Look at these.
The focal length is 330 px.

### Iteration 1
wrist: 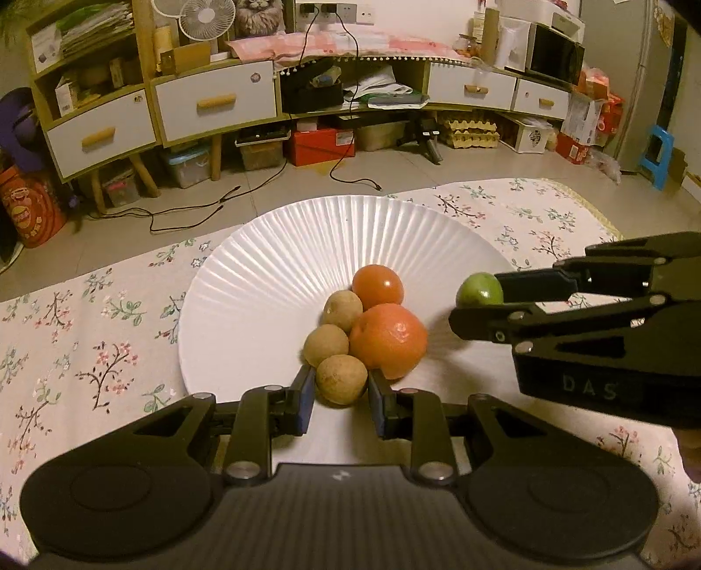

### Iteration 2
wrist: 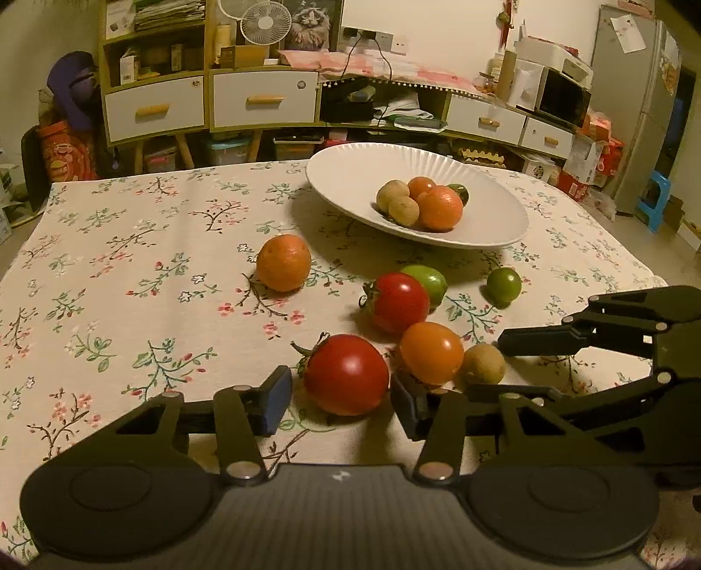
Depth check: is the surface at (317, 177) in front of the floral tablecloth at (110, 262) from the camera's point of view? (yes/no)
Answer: no
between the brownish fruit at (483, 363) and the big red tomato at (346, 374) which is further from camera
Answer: the brownish fruit
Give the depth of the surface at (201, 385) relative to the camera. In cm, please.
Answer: 15.5 centimeters
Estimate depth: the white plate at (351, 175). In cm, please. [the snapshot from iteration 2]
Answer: 30.9 centimeters
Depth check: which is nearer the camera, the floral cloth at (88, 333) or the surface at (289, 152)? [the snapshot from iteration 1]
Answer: the floral cloth at (88, 333)
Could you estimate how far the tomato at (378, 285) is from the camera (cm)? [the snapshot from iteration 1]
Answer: 20.0 centimeters
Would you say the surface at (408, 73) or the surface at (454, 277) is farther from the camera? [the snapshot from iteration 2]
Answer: the surface at (408, 73)
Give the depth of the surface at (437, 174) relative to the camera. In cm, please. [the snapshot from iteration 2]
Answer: 33.9 centimeters
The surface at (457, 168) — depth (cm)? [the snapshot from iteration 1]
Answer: 109.6 centimeters
